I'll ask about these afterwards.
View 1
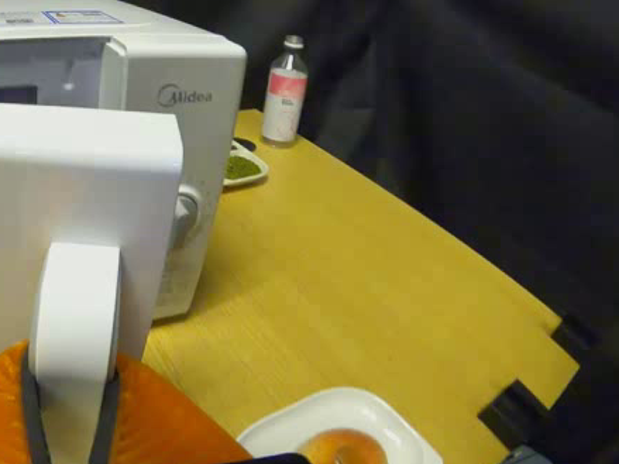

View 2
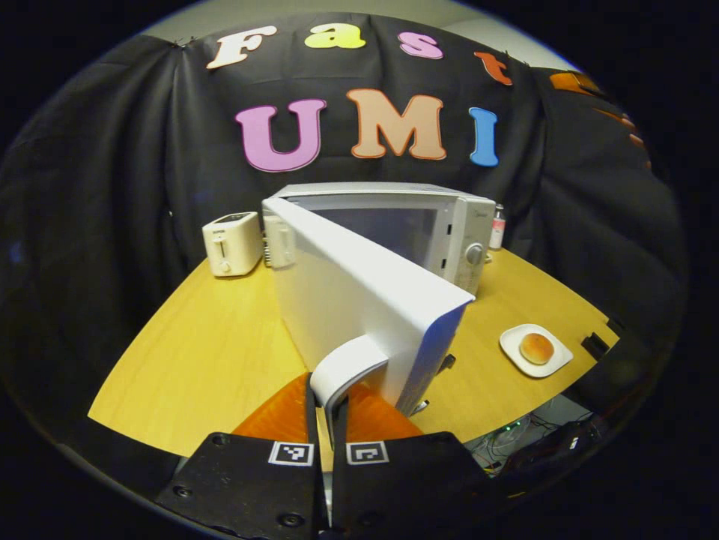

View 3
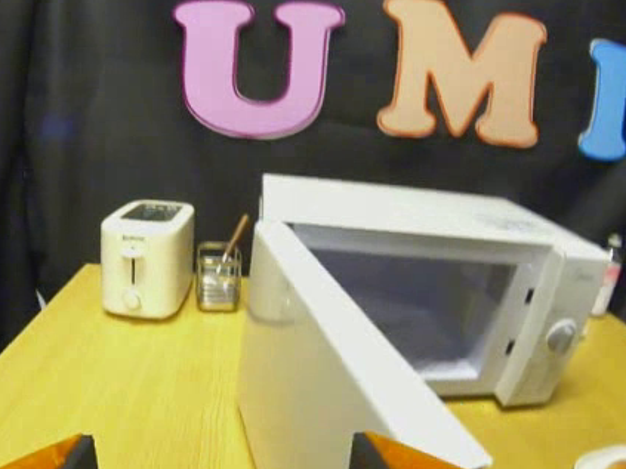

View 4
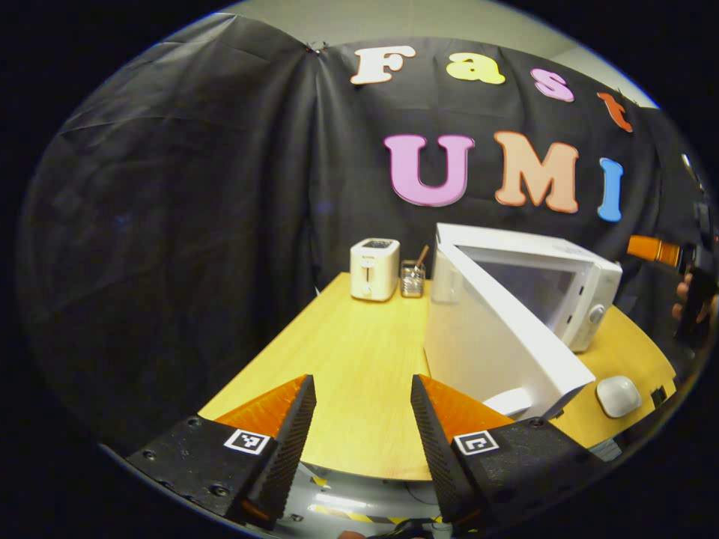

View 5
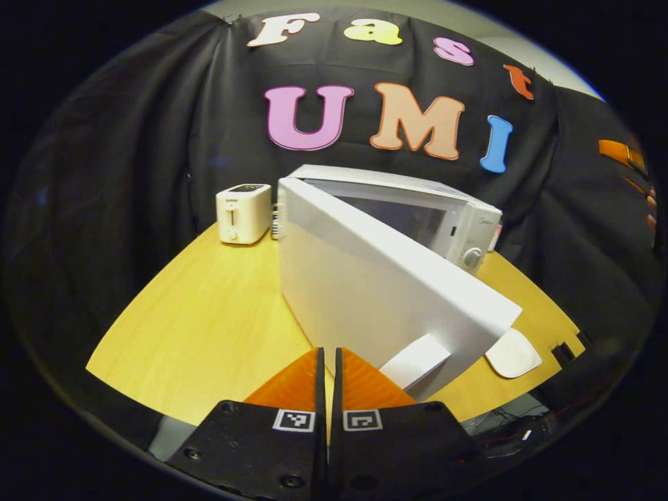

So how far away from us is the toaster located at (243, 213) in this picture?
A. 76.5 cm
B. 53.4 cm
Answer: B
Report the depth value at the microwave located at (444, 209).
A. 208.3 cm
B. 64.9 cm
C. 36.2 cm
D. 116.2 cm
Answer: C
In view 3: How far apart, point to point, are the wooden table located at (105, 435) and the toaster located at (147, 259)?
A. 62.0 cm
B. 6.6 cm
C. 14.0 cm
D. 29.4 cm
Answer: D
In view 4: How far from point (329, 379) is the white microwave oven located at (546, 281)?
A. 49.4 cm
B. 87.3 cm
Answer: A
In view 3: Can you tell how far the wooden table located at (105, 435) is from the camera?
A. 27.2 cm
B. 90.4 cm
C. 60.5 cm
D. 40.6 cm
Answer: D
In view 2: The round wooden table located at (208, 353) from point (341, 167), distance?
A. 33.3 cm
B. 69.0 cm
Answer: B
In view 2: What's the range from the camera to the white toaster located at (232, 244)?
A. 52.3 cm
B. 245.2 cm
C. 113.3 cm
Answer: A
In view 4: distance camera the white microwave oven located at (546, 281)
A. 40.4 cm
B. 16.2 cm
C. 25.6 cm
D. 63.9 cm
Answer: A
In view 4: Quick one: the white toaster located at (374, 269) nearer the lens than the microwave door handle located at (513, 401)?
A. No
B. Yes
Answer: A
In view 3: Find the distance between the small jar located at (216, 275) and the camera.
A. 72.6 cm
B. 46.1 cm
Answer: A
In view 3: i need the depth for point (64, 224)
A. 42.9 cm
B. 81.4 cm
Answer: B
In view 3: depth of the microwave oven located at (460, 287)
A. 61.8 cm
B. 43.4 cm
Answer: A
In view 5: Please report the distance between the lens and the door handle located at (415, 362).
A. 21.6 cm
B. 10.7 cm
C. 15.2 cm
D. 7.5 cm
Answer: B
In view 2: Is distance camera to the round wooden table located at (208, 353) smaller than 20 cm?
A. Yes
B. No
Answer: B
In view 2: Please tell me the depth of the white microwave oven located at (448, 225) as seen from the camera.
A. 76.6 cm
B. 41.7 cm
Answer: B
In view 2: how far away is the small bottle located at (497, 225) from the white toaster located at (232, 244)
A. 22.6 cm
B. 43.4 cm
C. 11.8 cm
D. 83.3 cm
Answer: D
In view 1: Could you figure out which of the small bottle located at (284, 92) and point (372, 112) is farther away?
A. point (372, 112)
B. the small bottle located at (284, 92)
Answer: A
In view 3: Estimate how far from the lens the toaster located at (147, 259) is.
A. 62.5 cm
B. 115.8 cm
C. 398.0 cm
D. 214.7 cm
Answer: A
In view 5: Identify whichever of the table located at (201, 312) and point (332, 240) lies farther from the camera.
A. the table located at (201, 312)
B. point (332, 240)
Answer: A
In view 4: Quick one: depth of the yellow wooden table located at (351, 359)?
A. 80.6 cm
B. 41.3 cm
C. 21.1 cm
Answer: B
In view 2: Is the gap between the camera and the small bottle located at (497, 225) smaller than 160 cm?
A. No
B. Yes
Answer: B
